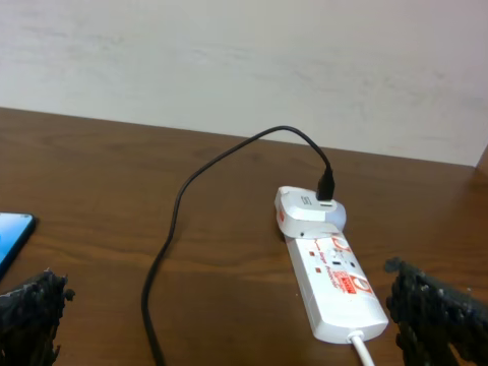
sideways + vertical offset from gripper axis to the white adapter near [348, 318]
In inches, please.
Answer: You'd move 3.9 in to the right and 5.3 in down.
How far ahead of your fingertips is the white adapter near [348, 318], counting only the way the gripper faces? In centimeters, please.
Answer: 11.9 cm along the approach axis.
